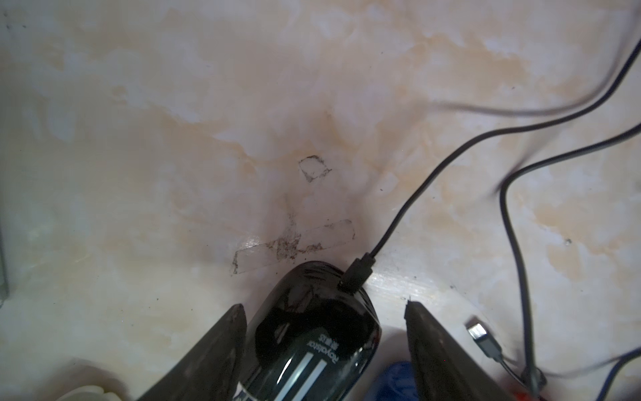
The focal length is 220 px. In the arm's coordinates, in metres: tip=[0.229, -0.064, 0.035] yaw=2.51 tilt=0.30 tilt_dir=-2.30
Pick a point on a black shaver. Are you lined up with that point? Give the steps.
Black shaver: at (312, 333)
Spot straight below the gripper: (322, 320)
Error right in the image ~ -0.005 m
Error up in the image ~ -0.002 m
Image right, in the arm's axes = (cos(yaw), sin(yaw)) = (cos(2.51), sin(2.51)) = (-0.807, 0.590)
Image up, in the arm's axes = (-sin(yaw), cos(yaw)) = (-0.590, -0.807)
Move = error right * image right + error up * image up = -0.005 * (-0.807, 0.590) + (-0.002) * (-0.590, -0.807) = (0.005, -0.001) m
New position = tip + move = (0.229, -0.064) + (0.005, -0.001) = (0.234, -0.065) m
Distance to move = sqrt(0.005**2 + (-0.001)**2) = 0.005 m
Lined up (within 0.02 m)? 0.005 < 0.02, so yes
